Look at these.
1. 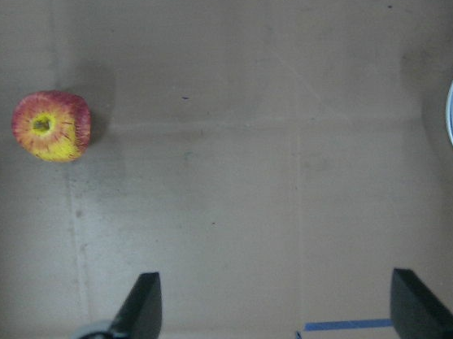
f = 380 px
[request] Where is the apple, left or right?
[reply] left
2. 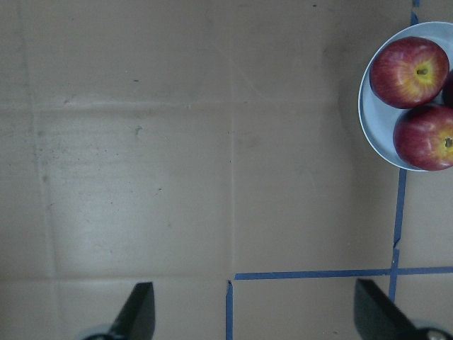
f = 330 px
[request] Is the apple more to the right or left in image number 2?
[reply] right
